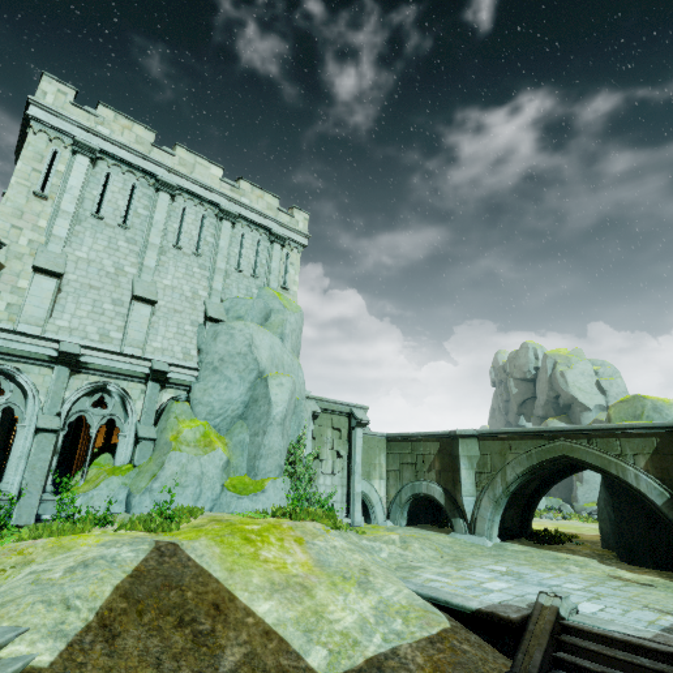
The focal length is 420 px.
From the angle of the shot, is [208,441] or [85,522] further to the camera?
[208,441]

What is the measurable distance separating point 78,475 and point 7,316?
19.7 feet

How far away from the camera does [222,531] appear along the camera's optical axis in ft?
38.0

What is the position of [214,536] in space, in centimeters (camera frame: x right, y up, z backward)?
(-320, -519, -1103)

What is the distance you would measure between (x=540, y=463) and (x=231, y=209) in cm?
1865

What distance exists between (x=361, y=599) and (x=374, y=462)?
565 inches

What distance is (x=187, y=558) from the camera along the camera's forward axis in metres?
9.66

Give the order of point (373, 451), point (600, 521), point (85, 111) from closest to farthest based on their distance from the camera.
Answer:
point (85, 111), point (600, 521), point (373, 451)

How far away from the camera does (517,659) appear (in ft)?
28.3

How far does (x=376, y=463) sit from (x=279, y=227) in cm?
1441

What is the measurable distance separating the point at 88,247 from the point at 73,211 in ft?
4.73

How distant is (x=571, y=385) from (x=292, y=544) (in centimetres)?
4616

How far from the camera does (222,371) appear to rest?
57.2ft

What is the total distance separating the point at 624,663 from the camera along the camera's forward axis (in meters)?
8.05

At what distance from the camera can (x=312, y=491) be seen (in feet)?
67.2

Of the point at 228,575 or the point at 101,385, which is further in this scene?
the point at 101,385

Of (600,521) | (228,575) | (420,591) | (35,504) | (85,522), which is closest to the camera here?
(228,575)

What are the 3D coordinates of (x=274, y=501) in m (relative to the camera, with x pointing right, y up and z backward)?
(-2.37, -6.17, -15.96)

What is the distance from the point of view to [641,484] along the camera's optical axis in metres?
15.9

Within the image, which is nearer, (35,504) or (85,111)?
(35,504)

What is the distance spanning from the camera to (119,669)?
255 inches

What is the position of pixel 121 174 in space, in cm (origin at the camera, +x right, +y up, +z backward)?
(-940, 712, -1755)

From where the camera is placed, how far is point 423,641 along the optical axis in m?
8.91
